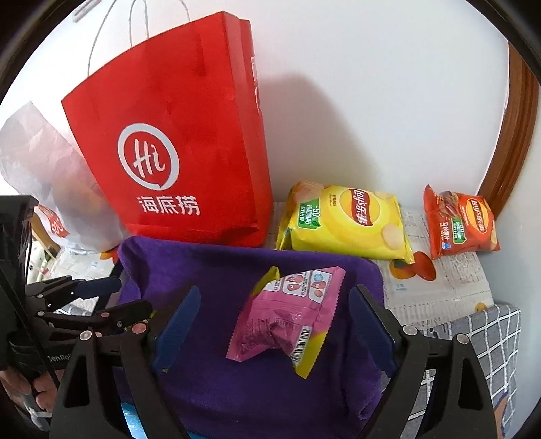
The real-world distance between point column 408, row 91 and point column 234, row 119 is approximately 26.1 centimeters.
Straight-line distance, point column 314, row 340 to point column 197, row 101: 21.6 centimeters.
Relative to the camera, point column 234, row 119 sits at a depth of 14.1 centimeters.
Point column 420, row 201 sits 32.9 centimeters from the camera.
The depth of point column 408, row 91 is 20.4 centimeters.
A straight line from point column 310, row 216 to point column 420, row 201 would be 25.2 centimeters long.
